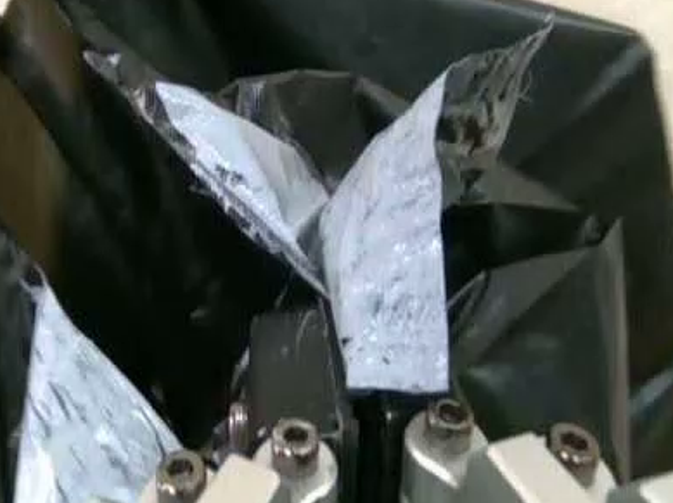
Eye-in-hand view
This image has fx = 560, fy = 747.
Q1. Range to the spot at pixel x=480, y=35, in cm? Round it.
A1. It's 21 cm away.

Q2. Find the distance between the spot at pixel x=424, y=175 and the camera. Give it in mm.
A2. It's about 118 mm away.

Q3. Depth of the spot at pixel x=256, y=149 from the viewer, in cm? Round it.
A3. It's roughly 14 cm from the lens.

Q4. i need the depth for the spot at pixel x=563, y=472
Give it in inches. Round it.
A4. I'd say 3 in.

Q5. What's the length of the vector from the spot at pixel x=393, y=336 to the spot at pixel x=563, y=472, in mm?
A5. Just about 36 mm.

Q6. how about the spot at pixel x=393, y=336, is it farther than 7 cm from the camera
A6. Yep

